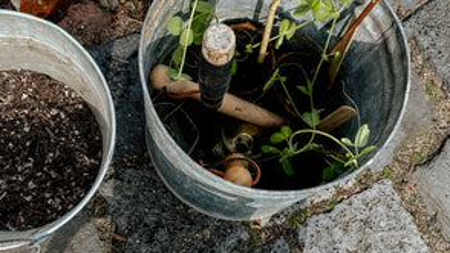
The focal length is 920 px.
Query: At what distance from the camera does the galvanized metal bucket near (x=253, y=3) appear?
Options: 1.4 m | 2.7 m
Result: 1.4 m
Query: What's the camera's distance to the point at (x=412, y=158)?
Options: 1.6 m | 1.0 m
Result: 1.6 m
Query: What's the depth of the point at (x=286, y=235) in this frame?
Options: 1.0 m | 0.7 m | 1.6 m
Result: 1.6 m
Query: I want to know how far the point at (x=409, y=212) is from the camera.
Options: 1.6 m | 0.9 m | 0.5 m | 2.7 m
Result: 1.6 m
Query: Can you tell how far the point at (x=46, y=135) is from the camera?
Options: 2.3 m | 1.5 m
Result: 1.5 m
